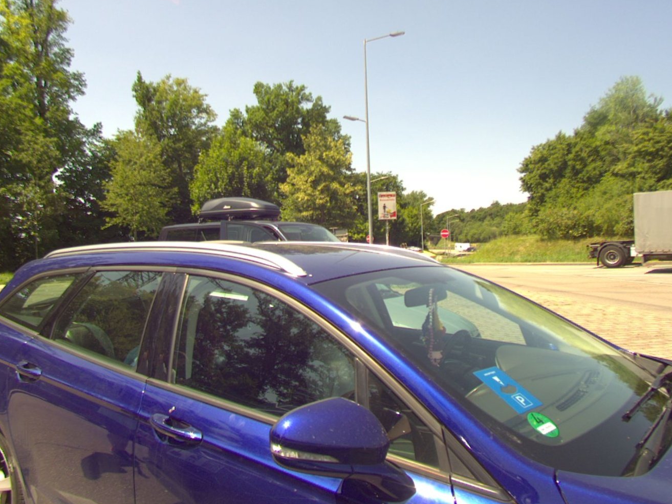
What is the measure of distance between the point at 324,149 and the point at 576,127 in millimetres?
36129

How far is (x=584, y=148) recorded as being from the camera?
48385 millimetres

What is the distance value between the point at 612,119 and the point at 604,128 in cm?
91

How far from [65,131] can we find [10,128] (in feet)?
22.8

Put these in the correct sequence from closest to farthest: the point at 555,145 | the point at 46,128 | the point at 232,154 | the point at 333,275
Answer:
the point at 333,275
the point at 232,154
the point at 46,128
the point at 555,145

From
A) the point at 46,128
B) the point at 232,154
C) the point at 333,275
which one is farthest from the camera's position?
the point at 46,128

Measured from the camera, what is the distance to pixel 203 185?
112 ft

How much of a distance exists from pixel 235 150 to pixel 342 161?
14.7 m

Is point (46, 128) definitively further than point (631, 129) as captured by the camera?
No

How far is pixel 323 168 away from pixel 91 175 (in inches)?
931

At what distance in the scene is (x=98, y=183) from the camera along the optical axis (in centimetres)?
3684

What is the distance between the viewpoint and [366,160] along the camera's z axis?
2703 centimetres

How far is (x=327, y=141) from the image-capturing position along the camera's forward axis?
83.3 ft

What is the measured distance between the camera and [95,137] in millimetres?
41451

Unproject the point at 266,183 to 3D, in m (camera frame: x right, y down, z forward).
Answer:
(-4.92, -4.69, 35.46)

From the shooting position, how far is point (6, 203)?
27.3 m

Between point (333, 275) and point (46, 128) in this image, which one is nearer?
point (333, 275)

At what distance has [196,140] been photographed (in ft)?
161

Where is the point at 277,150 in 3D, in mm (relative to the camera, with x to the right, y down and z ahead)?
(-8201, -13738, 70233)

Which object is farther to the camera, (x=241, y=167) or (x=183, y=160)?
(x=183, y=160)

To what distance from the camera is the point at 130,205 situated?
31.3 meters

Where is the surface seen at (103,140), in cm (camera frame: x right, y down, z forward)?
(-2188, -1013, 4598)

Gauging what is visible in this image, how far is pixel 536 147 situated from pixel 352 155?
112 feet
